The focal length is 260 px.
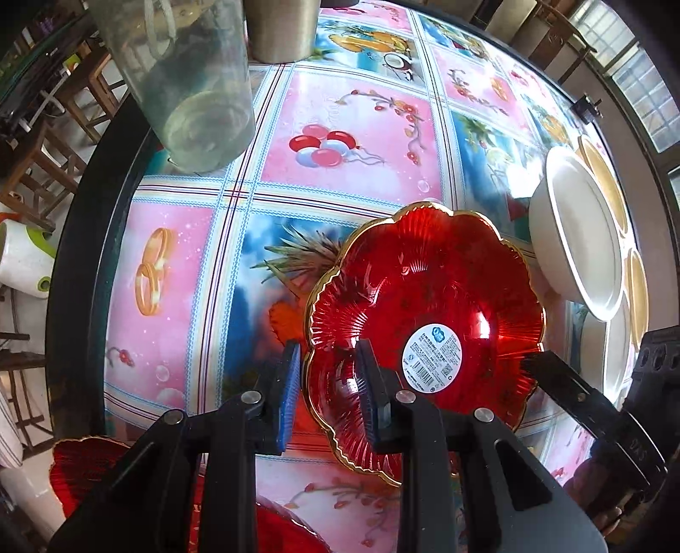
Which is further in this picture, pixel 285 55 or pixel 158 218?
pixel 285 55

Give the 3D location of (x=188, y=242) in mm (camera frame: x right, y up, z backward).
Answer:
(-82, 21, -139)

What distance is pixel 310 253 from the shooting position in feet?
0.48

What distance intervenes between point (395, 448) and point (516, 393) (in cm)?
11.8

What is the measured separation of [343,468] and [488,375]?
0.11 m

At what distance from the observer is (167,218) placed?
139 mm

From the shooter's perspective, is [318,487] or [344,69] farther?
[344,69]

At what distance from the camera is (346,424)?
118mm

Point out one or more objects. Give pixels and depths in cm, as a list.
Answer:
- round white label (433, 356): 14.4 cm
- scalloped plate (429, 314): 14.8 cm
- worktop (349, 123): 16.8 cm

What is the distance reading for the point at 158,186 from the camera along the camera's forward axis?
14.2cm

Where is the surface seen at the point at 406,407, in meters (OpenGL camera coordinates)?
(0.024, -0.039, -0.071)

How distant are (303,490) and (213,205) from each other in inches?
7.23

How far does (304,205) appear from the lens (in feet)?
0.50

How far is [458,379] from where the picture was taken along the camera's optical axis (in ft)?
0.47

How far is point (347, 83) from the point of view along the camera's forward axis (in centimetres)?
17.8

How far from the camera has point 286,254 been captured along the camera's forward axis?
146mm

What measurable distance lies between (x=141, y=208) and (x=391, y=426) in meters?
0.18

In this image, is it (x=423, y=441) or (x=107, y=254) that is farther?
(x=107, y=254)
